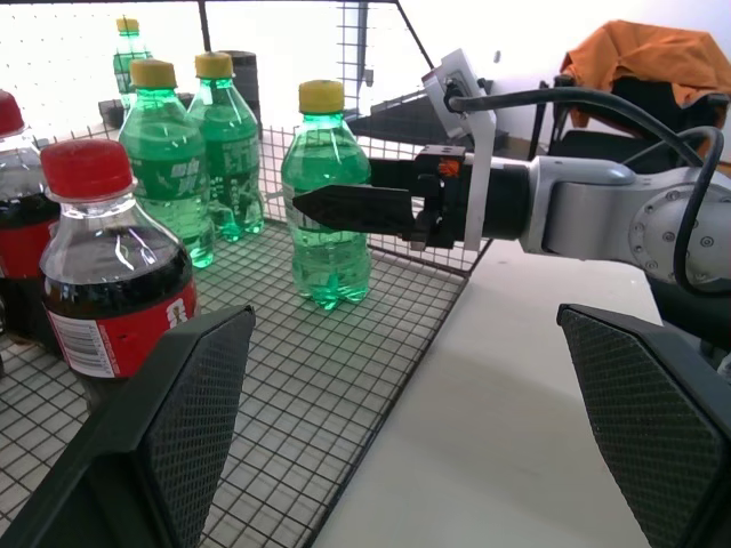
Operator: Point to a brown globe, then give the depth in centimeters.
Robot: Not visible.
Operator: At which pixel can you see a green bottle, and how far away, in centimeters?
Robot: x=328, y=258, 32.2 centimeters
